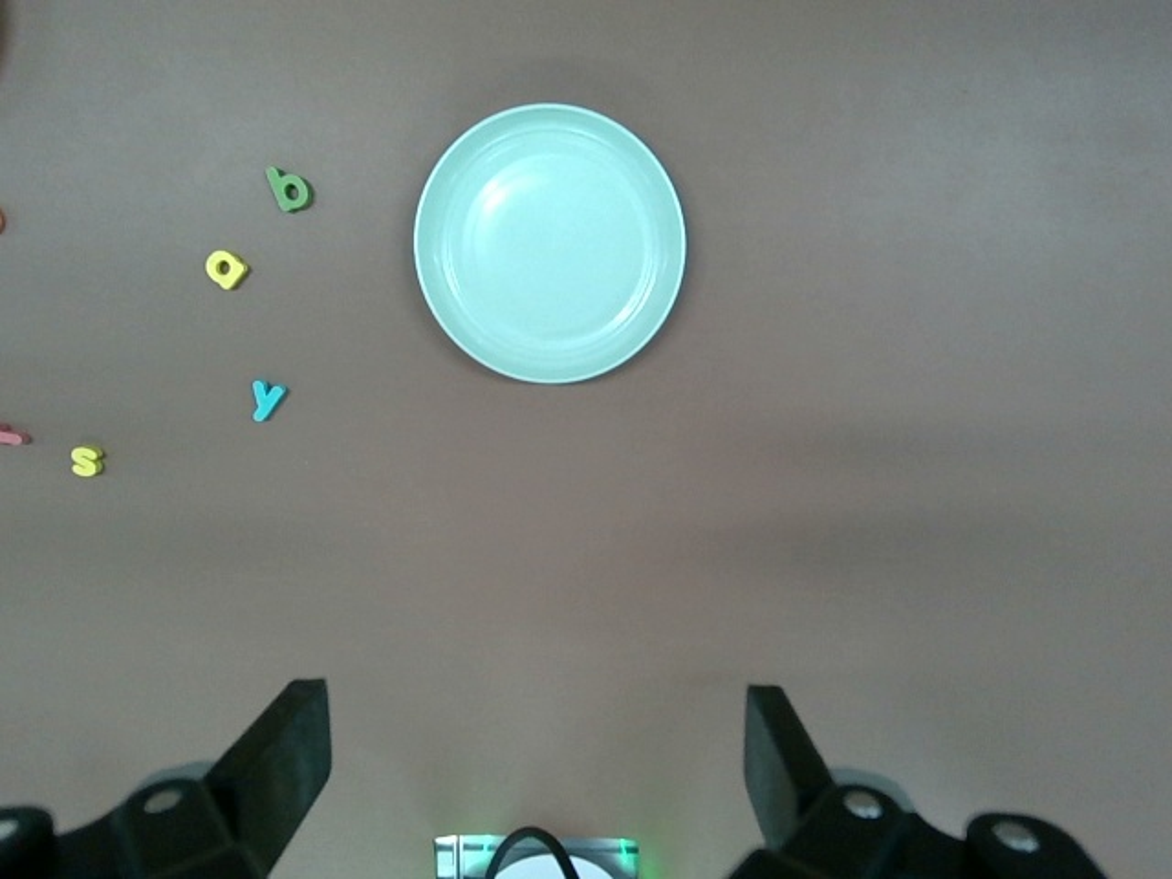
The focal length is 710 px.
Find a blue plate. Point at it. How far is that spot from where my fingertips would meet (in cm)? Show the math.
Where the fingertips would meet: pixel (543, 700), depth: about 16.4 cm
Blue plate: pixel (552, 248), depth: about 53.6 cm
Ahead = object depth - fingertip depth = 53.6 - 16.4 = 37.2 cm
Right of the fingertips: about -1.8 cm
Down from the fingertips: about -20.7 cm
Straight-line distance = sqrt(ahead^2 + right^2 + down^2) = sqrt(37.2^2 + (-1.8)^2 + (-20.7)^2) = 42.6 cm
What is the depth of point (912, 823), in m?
0.102
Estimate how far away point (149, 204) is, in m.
0.527
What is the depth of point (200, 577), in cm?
60.7
